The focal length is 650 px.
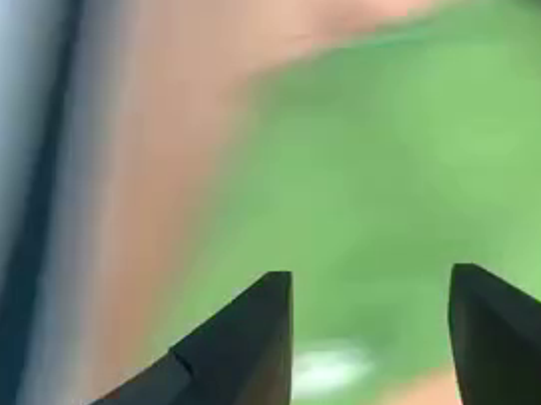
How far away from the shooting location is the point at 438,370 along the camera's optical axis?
24.5 centimetres

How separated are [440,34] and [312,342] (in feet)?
0.48

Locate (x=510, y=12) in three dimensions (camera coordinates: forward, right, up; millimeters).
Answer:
(280, 107, 85)

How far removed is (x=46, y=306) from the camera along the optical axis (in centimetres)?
30.1

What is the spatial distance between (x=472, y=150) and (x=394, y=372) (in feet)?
0.32

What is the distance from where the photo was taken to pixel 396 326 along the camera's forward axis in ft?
0.84

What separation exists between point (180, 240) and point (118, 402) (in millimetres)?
230

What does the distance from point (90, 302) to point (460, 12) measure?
212 mm

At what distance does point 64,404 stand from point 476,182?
0.650 feet

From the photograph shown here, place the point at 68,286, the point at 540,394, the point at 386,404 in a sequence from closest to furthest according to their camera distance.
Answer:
1. the point at 540,394
2. the point at 386,404
3. the point at 68,286

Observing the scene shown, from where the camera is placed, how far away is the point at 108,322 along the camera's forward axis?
291mm

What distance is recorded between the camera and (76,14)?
13.86 inches

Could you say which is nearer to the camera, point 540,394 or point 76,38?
point 540,394

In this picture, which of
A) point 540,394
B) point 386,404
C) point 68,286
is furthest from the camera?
point 68,286

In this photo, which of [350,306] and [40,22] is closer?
[350,306]

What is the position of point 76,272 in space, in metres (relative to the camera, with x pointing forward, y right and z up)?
(0.303, -0.088, -0.032)

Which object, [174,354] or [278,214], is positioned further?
[278,214]

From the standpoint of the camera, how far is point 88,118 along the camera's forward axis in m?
0.33

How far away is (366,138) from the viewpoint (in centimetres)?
28.2

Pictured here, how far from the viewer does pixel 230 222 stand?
0.29 meters

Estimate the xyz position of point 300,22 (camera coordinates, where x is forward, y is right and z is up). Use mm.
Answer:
(308, 15, 86)

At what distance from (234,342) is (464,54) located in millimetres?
238

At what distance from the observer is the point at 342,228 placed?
10.76 inches
